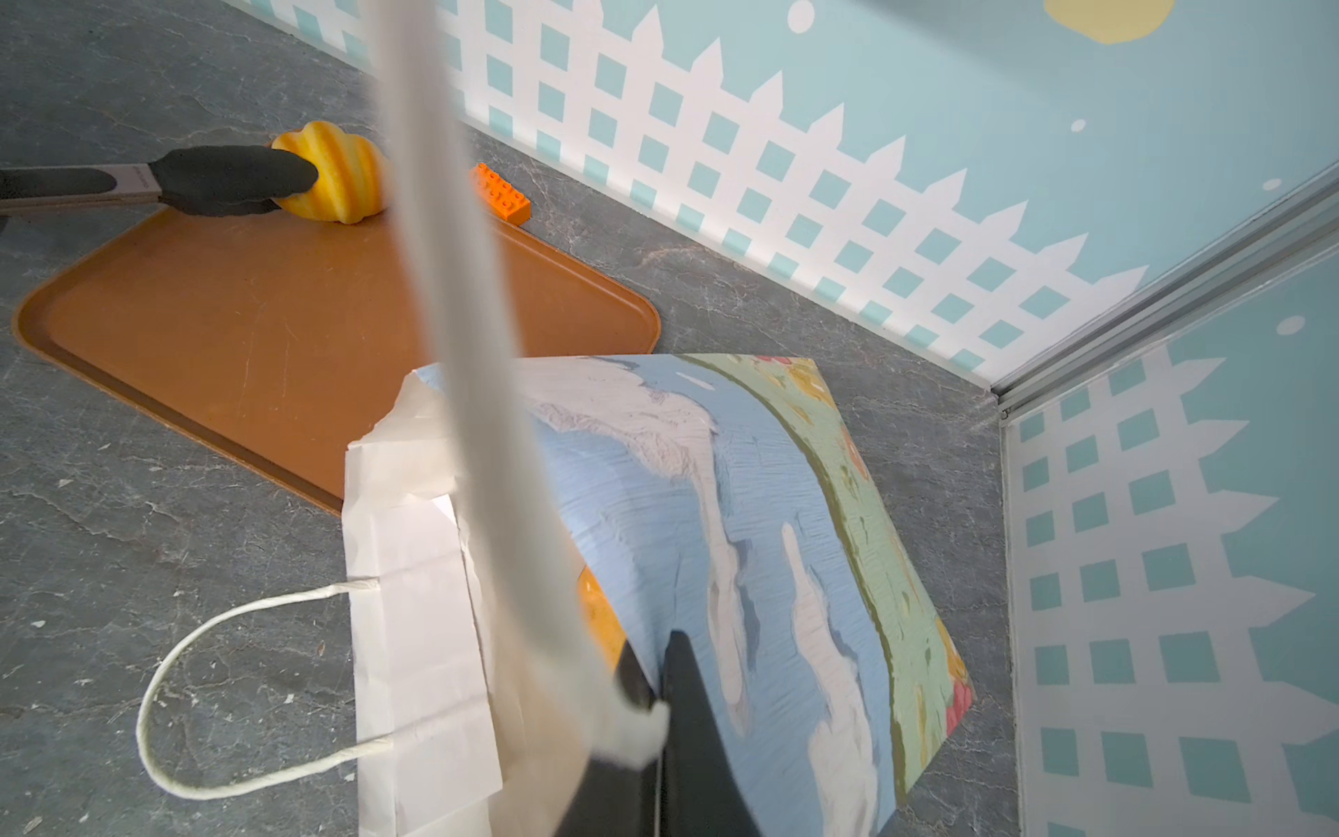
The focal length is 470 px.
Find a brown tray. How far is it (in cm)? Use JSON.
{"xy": [239, 323], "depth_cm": 34.2}
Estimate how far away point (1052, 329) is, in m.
0.484
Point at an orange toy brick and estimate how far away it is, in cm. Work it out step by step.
Location: (509, 204)
Opposite edges: (471, 174), (527, 219)
Apparent size = √((527 - 471)² + (219 - 174)²) = 72 px
Actual size ≈ 6.5 cm
Distance = focal length · actual size / apparent size = 470 · 6.5 / 72 = 42.4 cm
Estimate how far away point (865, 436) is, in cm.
44.5
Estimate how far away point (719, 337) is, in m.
0.458
